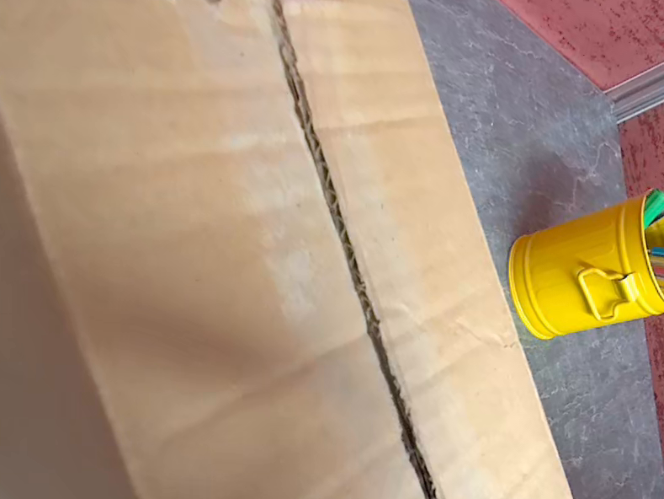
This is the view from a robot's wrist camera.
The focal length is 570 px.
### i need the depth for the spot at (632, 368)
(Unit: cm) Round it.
62 centimeters

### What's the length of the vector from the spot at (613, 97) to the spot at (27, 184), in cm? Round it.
85 centimeters

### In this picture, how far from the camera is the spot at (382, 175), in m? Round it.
0.16 meters

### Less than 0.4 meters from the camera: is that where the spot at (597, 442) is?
Nope

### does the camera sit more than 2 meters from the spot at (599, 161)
Nope

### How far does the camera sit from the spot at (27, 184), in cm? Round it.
10 centimeters

